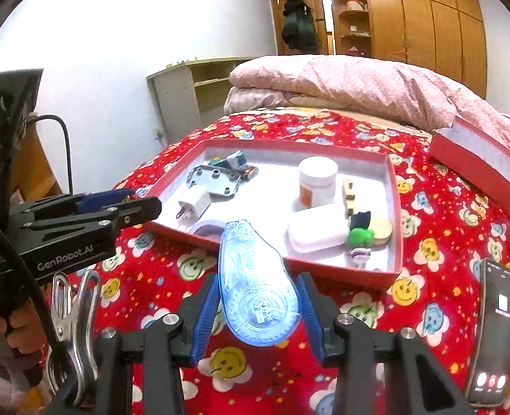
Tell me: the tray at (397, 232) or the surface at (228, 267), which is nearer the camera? The surface at (228, 267)
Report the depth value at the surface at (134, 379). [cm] Approx. 11.9 cm
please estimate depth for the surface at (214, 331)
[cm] Approx. 15.2 cm
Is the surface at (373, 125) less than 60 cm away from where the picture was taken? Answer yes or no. Yes
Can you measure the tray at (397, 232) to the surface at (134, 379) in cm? Approx. 26.4 cm
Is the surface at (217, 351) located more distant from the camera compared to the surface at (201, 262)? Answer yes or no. No
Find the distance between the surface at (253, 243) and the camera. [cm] Approx. 12.3 cm
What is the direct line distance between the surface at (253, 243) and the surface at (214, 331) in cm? Approx. 8.9 cm
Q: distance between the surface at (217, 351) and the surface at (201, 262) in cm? Approx. 9.0 cm
